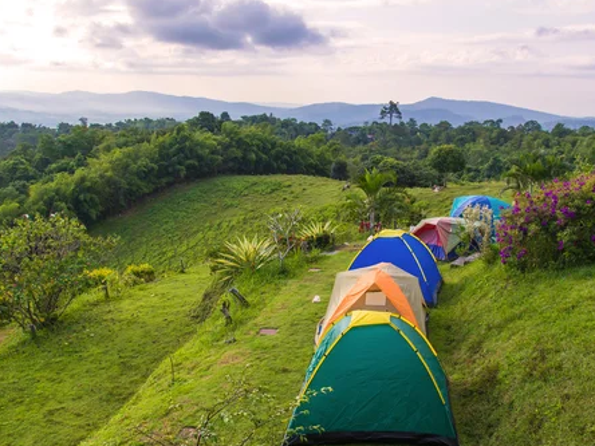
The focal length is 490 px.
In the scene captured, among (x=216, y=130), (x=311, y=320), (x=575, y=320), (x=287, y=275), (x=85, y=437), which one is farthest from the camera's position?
(x=216, y=130)

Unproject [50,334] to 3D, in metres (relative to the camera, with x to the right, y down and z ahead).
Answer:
(-6.89, 3.11, 14.28)

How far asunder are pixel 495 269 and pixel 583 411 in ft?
16.4

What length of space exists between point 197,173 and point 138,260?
50.1ft

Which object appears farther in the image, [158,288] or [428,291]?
[158,288]

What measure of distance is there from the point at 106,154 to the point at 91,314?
33.3 metres

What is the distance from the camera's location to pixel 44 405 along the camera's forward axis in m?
10.4

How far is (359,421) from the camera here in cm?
648

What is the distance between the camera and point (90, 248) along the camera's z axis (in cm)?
1525

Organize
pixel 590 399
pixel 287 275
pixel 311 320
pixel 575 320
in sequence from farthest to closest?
pixel 287 275, pixel 311 320, pixel 575 320, pixel 590 399

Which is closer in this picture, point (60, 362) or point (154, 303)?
point (60, 362)

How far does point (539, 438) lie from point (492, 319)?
312 cm

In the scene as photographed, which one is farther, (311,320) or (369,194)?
(369,194)

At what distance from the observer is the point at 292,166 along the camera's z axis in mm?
52008

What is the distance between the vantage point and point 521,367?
683 centimetres

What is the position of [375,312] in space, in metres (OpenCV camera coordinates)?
(1.17, 1.33, 7.24)

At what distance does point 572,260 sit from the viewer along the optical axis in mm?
8638

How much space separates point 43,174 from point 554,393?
174ft

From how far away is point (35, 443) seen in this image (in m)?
8.97

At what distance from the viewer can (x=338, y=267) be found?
15.6m

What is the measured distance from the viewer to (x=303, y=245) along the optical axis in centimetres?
1793

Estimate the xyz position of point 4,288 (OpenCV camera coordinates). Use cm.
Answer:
(-759, 170, 1334)

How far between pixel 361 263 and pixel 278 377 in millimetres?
4532
